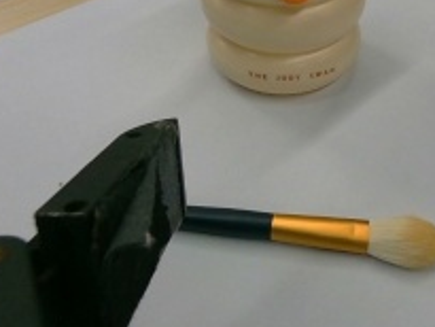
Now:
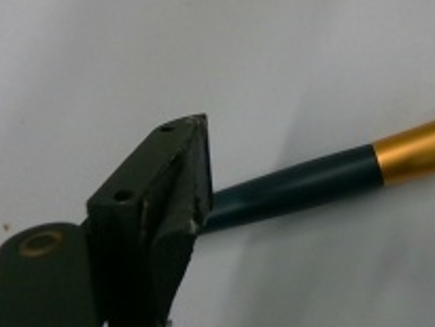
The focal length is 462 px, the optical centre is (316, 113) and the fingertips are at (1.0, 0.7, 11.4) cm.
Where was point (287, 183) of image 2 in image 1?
[218, 213]
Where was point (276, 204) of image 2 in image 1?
[207, 223]
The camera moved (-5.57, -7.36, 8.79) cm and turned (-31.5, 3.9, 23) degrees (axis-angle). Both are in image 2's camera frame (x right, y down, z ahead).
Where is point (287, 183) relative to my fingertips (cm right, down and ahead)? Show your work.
In image 1: (218, 213)
Lens distortion: small
Corrected for the turn = (218, 213) rotated by (31.5, -3.9, -23) degrees = (180, -3)
Shift in y = -3 - 183 = -186 px
Pixels from centre = -3 - 113 = -116 px
Depth = (focal length * move down - pixels from centre * move ahead) / shift = (462 * (-7.36) - (-116) * 8.79) / (-186) = (-3400.32 - (-1019.64)) / (-186) = -2380.68 / (-186) = 12.8 cm
Right of the camera = (x - centre x) * depth / focal length = (287 - 316) * 12.8 / 462 = -0.8 cm
Down from the camera = (y - centre y) * depth / focal length = (183 - 113) * 12.8 / 462 = 1.9 cm
From the fingertips = (right, down, depth) - fingertips = (-0.8, 1.9, 12.8) - (1.0, 0.7, 11.4) = (-1.8, 1.2, 1.4) cm
If I closed now, would that point be between the fingertips? maybe
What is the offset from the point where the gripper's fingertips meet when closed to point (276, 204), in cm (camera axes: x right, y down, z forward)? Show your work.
In image 1: (207, 223)
Lens distortion: small
Corrected for the turn = (207, 223) rotated by (31.5, -3.9, -23) degrees = (175, 11)
Shift in y = 11 - 204 = -193 px
Pixels from centre = 11 - 113 = -102 px
Depth = (focal length * move down - pixels from centre * move ahead) / shift = (462 * (-7.36) - (-102) * 8.79) / (-193) = (-3400.32 - (-896.58)) / (-193) = -2503.74 / (-193) = 13.0 cm
Right of the camera = (x - centre x) * depth / focal length = (276 - 316) * 13.0 / 462 = -1.1 cm
Down from the camera = (y - centre y) * depth / focal length = (204 - 113) * 13.0 / 462 = 2.6 cm
From the fingertips = (right, down, depth) - fingertips = (-1.1, 2.6, 13.0) - (1.0, 0.7, 11.4) = (-2.1, 1.9, 1.6) cm
If I closed now, would that point be between the fingertips? no
